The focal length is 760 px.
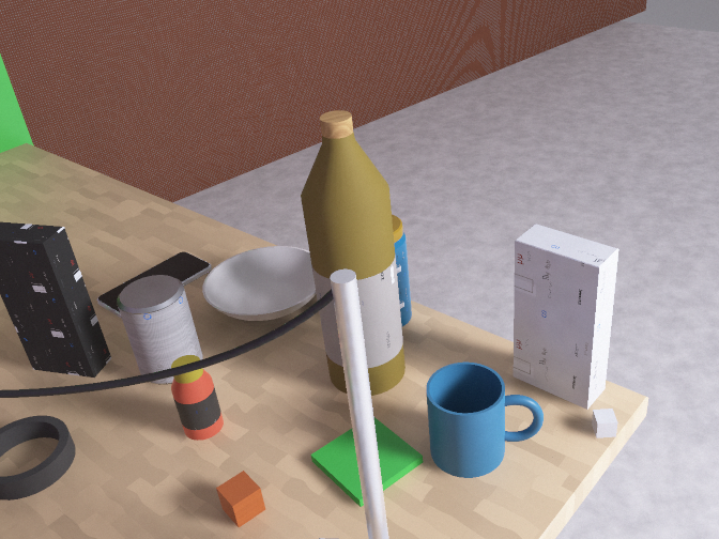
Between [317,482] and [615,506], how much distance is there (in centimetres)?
126.5

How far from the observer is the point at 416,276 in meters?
2.679

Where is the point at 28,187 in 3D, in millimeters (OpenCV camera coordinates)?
(-602, -149, 1404)

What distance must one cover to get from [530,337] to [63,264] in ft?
1.691

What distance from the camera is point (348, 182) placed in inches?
28.00

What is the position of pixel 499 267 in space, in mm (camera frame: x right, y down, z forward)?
(497, -6, 2671)

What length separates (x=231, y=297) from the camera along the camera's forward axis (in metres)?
1.018

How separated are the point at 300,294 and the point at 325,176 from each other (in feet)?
1.070

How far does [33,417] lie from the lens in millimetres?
832

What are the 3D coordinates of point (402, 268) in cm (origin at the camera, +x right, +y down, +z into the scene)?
(5.1, -0.1, 89.0)

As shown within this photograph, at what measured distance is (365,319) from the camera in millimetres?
782

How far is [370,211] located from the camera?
0.721 m

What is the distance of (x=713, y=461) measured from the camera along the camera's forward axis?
6.059 feet

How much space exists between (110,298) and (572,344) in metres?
0.627

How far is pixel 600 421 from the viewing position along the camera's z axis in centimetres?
74.1

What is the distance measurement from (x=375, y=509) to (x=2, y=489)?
0.408m

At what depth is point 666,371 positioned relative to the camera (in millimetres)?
2134

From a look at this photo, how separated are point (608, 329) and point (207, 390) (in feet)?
1.362
